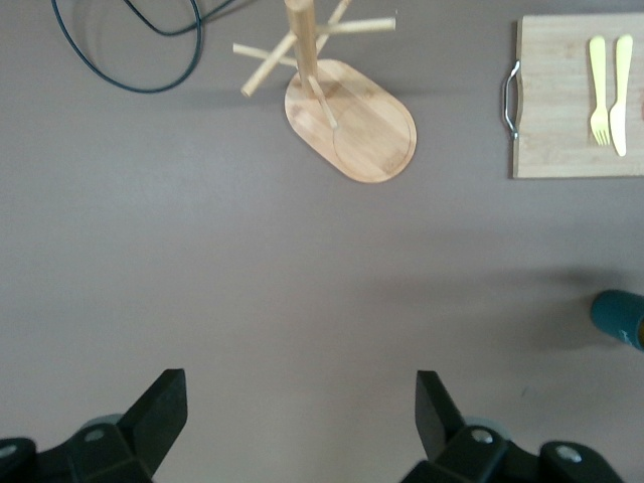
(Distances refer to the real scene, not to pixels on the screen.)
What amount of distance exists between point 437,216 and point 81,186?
57.1cm

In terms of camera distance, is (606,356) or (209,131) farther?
(606,356)

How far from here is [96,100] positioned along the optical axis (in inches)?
23.71

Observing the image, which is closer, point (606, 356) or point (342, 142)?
point (342, 142)

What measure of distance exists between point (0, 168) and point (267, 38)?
0.468 m

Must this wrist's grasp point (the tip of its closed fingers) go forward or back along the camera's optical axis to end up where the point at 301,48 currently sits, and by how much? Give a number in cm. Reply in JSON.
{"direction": "forward", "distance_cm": 23.3}

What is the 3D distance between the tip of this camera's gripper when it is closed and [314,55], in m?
0.378

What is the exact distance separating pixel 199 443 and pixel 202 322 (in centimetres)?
21.5

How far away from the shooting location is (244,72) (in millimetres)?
600

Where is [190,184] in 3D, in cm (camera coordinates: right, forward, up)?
(-21.3, 61.8, 9.7)

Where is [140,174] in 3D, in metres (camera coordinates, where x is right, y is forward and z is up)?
(-0.293, 0.615, 0.113)

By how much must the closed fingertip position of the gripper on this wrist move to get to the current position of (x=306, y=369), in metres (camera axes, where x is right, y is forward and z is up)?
(-0.021, 0.488, -0.145)

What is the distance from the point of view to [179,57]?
597 millimetres

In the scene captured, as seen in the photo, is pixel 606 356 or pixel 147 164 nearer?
pixel 147 164

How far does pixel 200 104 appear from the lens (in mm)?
604

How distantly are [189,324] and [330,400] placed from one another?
10.57 inches

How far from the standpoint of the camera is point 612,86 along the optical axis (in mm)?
586

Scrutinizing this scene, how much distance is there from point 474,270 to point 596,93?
322 millimetres

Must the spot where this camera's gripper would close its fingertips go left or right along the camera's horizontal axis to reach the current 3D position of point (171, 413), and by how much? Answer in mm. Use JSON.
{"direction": "left", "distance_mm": 44}

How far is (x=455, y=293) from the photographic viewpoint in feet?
2.097

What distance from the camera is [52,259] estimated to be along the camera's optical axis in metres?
0.629

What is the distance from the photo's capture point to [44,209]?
0.620 metres

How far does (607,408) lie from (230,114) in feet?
2.614

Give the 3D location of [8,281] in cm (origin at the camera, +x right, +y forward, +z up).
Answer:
(-51.7, 63.2, -5.8)

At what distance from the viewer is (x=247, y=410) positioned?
66.0cm
